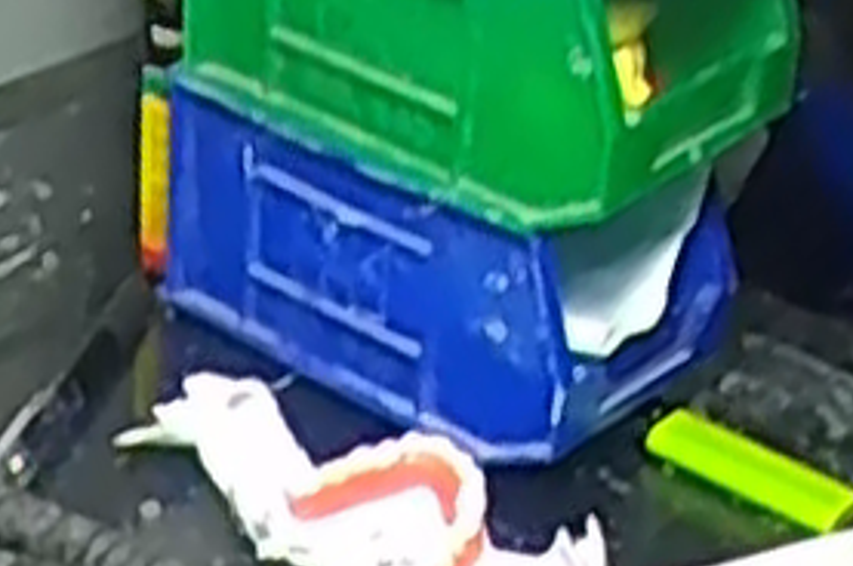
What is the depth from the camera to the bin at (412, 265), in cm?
69.0
